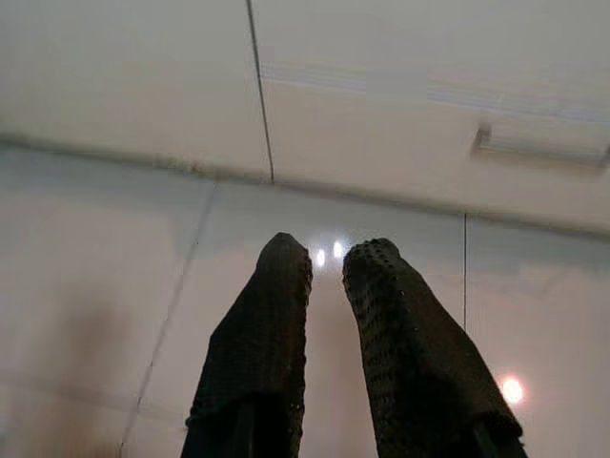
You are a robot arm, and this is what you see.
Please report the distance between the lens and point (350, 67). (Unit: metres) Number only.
0.544
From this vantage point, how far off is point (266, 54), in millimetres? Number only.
557
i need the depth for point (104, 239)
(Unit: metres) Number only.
0.862
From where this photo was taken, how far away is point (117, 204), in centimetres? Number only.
89.8
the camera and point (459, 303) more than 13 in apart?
Yep
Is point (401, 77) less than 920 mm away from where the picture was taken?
Yep
